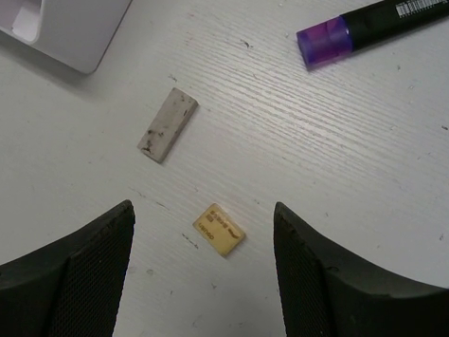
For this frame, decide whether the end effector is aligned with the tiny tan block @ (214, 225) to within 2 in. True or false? False.
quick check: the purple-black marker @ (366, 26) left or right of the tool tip Right.
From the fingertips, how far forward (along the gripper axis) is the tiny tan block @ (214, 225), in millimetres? 55 mm.
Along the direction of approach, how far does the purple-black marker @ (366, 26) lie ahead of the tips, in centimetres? 15.2 cm.
